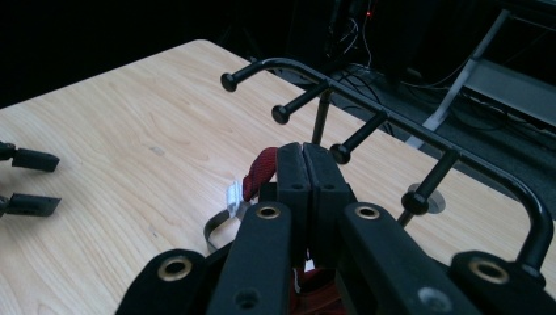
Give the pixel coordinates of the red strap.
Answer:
[261, 169]

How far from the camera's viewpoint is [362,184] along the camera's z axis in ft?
1.256

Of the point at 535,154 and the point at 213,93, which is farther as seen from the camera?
the point at 535,154

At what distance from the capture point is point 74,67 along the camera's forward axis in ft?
3.003

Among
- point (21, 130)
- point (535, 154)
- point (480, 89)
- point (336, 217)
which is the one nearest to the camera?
point (336, 217)

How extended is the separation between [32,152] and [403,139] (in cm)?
145.2

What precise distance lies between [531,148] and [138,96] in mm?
1866

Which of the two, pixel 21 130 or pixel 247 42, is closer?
pixel 21 130

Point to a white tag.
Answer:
(234, 196)

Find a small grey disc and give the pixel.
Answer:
(429, 200)

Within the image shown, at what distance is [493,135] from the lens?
5.016 ft

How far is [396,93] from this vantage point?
170.5cm

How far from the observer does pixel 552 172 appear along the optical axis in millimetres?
1375

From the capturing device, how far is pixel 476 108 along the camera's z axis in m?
1.696

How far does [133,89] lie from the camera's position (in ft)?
1.578

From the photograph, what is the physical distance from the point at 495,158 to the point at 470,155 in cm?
159.1

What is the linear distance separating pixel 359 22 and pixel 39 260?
1837 millimetres

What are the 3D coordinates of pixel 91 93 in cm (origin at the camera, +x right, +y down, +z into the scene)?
(-30.5, -10.4, 46.4)

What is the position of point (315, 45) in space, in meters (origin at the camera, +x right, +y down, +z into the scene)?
(0.200, -0.591, 1.502)

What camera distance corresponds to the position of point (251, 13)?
142.5 centimetres
